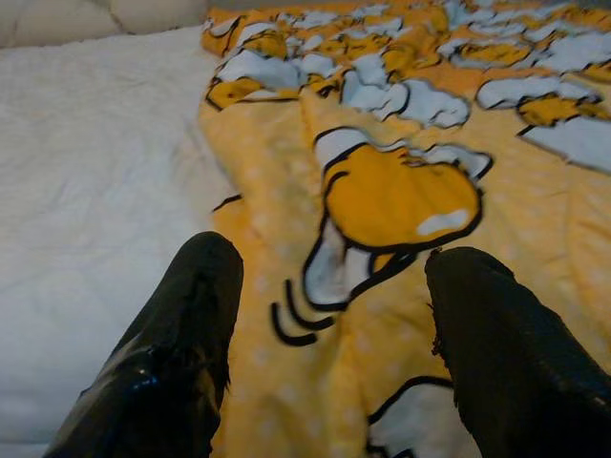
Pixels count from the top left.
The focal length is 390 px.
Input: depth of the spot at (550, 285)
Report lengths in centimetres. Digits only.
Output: 24.6
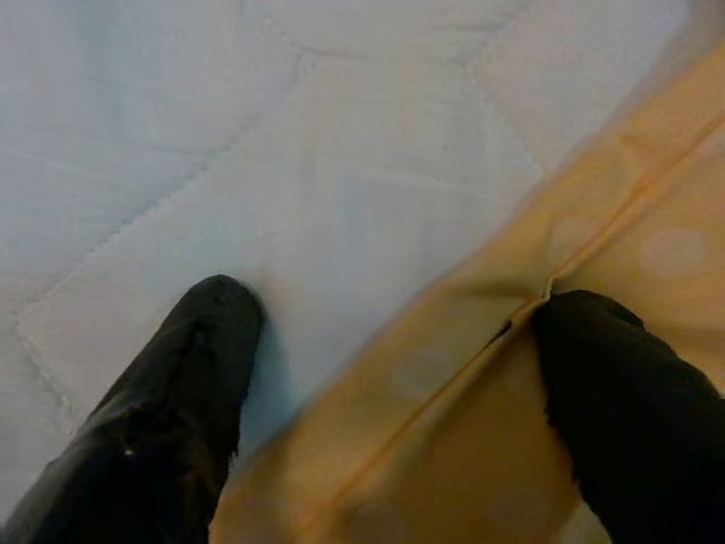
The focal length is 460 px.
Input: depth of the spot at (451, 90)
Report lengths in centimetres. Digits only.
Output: 9.6
